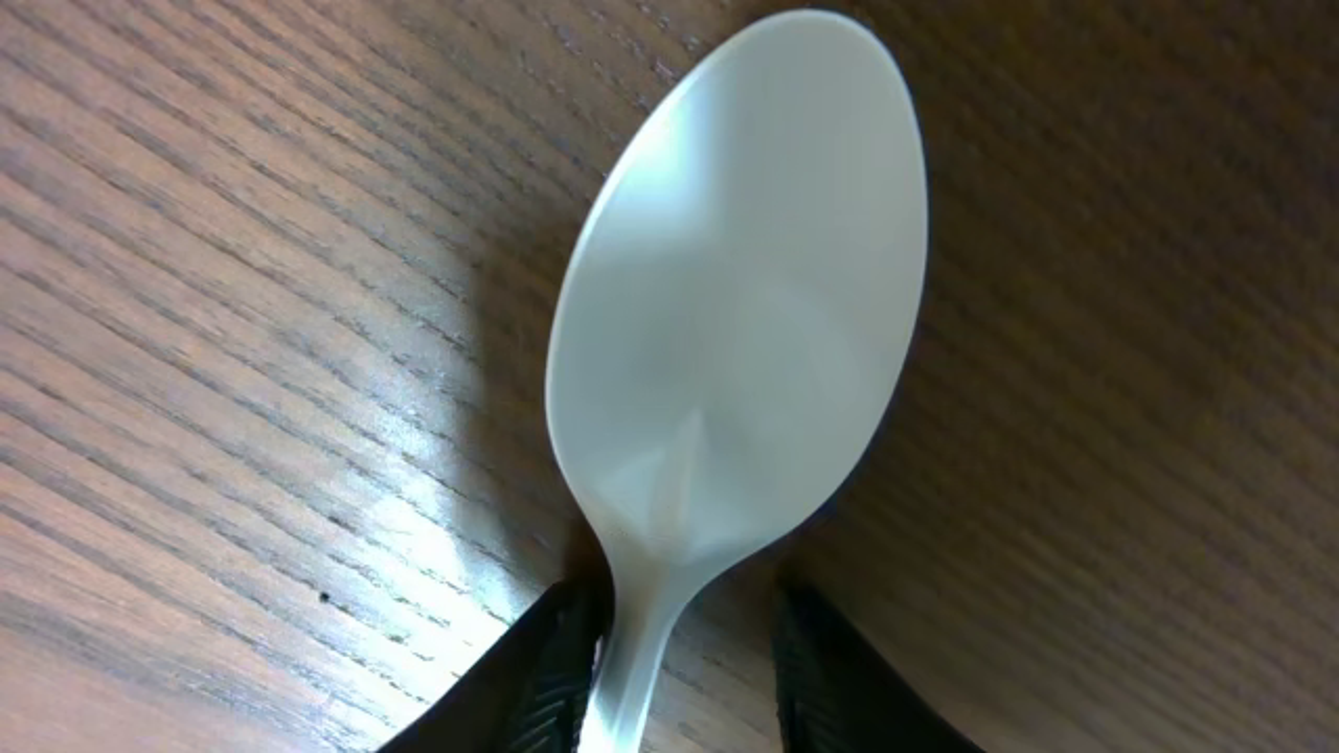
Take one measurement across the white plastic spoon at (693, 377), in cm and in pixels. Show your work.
Actual span: about 3.8 cm
Edges: (553, 331), (871, 437)
Apparent span = sqrt((871 - 553)^2 + (437 - 331)^2) = 335 px
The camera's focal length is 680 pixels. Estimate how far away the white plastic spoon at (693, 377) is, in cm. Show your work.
Distance = focal length * actual span / apparent span = 680 * 3.8 / 335 = 7.7 cm
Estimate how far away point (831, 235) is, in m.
0.071
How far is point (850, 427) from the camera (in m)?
0.079
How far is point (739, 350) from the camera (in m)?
0.075
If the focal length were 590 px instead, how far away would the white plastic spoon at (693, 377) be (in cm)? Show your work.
Distance = focal length * actual span / apparent span = 590 * 3.8 / 335 = 6.7 cm
